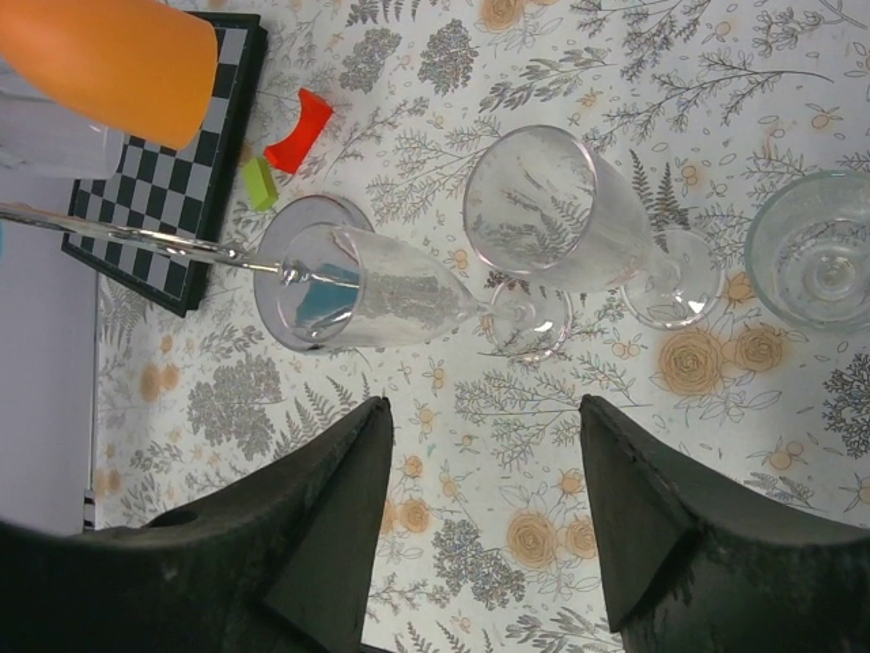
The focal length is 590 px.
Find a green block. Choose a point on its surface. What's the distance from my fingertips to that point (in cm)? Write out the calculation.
Where the fingertips would meet: at (484, 405), depth ≈ 14.9 cm
Green block: at (256, 170), depth ≈ 58.8 cm
Ahead = object depth − fingertip depth = 58.8 − 14.9 = 43.9 cm
Right of the fingertips ≈ -23.2 cm
Down from the fingertips ≈ -18.1 cm
Straight-line distance = √(ahead² + right² + down²) = √(43.9² + (-23.2)² + (-18.1)²) = 52.8 cm
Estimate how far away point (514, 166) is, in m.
0.217
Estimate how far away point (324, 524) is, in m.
0.090
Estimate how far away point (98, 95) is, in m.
0.323
